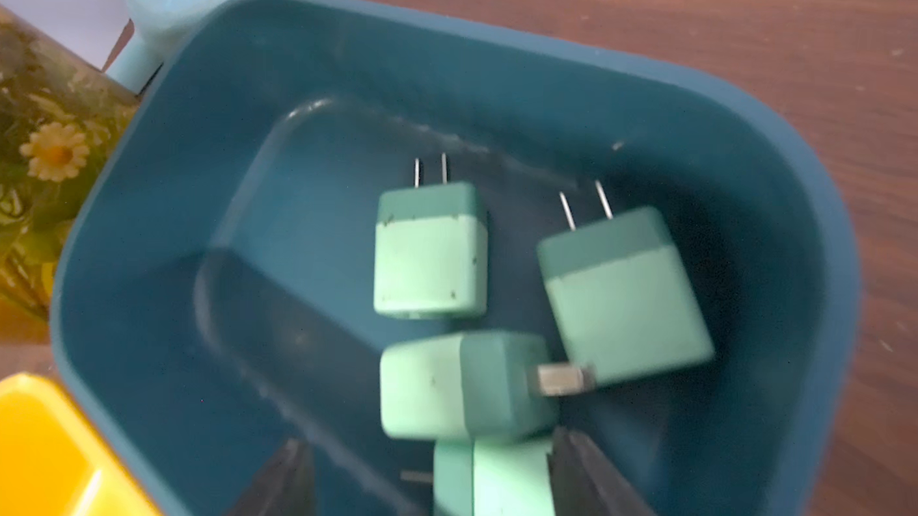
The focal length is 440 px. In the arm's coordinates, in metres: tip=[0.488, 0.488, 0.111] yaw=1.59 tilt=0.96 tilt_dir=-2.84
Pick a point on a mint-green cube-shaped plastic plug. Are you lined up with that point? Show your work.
Mint-green cube-shaped plastic plug: at (464, 385)
Where the gripper would land if lowered vertically: (480, 455)
Offset right in the image ≈ 0.001 m
Offset up in the image ≈ 0.018 m
Image right, in the arm's axes = (cos(yaw), sin(yaw)) = (cos(1.59), sin(1.59)) = (-0.019, 1.000)
Image up, in the arm's axes = (-sin(yaw), cos(yaw)) = (-1.000, -0.019)
Move = offset right × image right + offset up × image up = 0.001 × (-0.019, 1.000) + 0.018 × (-1.000, -0.019) = (-0.018, 0.001) m
Goal = tip + move = (0.488, 0.488) + (-0.018, 0.001) = (0.470, 0.489) m
Length of the move = √((-0.018)² + 0.001²) = 0.018 m
Lined up (within 0.02 m)? 0.018 < 0.02, so yes
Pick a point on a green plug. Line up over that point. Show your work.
Green plug: at (429, 220)
Where the gripper would land if lowered vertically: (480, 455)
Offset right in the image ≈ -0.015 m
Offset up in the image ≈ 0.078 m
Image right, in the arm's axes = (cos(yaw), sin(yaw)) = (cos(1.59), sin(1.59)) = (-0.019, 1.000)
Image up, in the arm's axes = (-sin(yaw), cos(yaw)) = (-1.000, -0.019)
Move = offset right × image right + offset up × image up = -0.015 × (-0.019, 1.000) + 0.078 × (-1.000, -0.019) = (-0.078, -0.016) m
Goal = tip + move = (0.488, 0.488) + (-0.078, -0.016) = (0.410, 0.472) m
Length of the move = √((-0.078)² + (-0.016)²) = 0.080 m
Lined up already (within 0.02 m)? 0.080 ≥ 0.02, so no
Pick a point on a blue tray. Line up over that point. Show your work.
Blue tray: at (222, 336)
Where the gripper would land if lowered vertically: (480, 455)
Offset right in the image ≈ -0.140 m
Offset up in the image ≈ 0.048 m
Image right, in the arm's axes = (cos(yaw), sin(yaw)) = (cos(1.59), sin(1.59)) = (-0.019, 1.000)
Image up, in the arm's axes = (-sin(yaw), cos(yaw)) = (-1.000, -0.019)
Move = offset right × image right + offset up × image up = -0.140 × (-0.019, 1.000) + 0.048 × (-1.000, -0.019) = (-0.045, -0.141) m
Goal = tip + move = (0.488, 0.488) + (-0.045, -0.141) = (0.443, 0.347) m
Length of the move = √((-0.045)² + (-0.141)²) = 0.148 m
Lined up already (within 0.02 m)? 0.148 ≥ 0.02, so no
